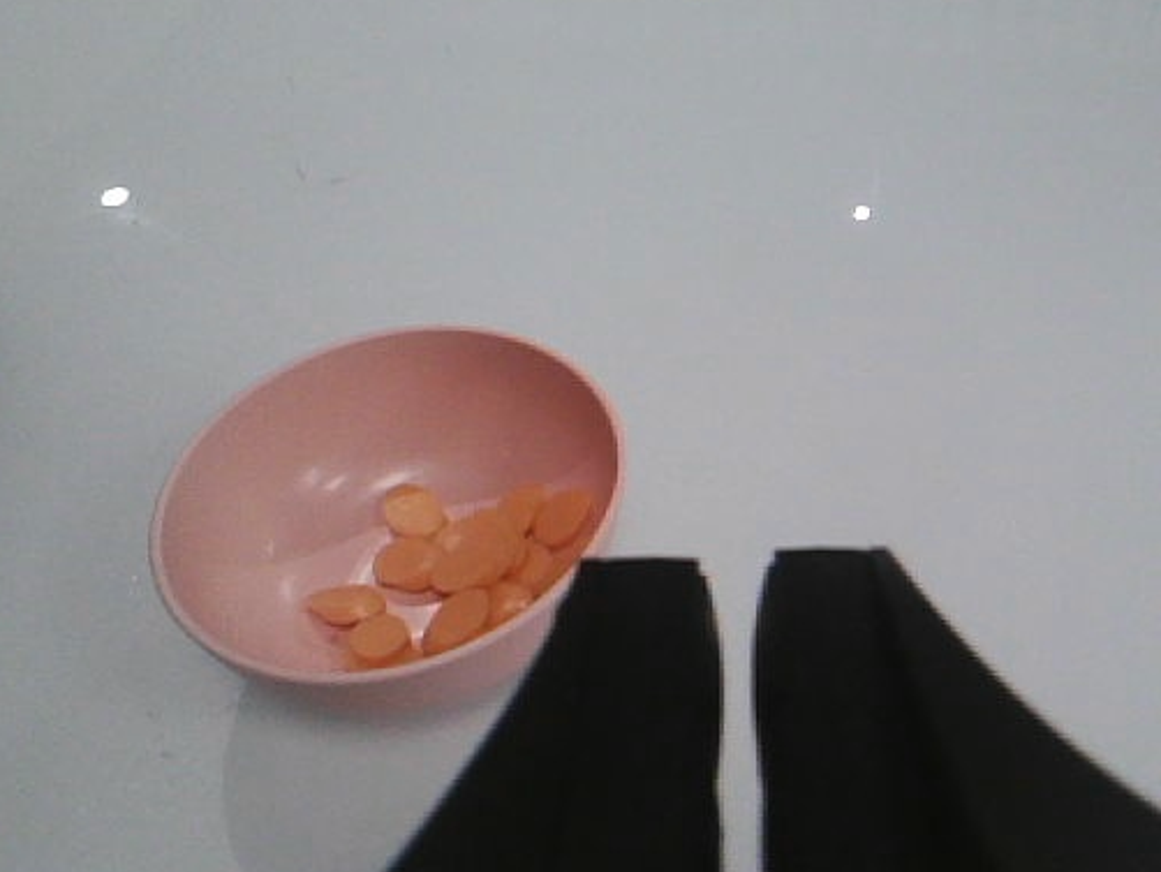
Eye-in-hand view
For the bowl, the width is 12.8 centimetres.
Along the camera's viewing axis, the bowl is 40.0 centimetres out.
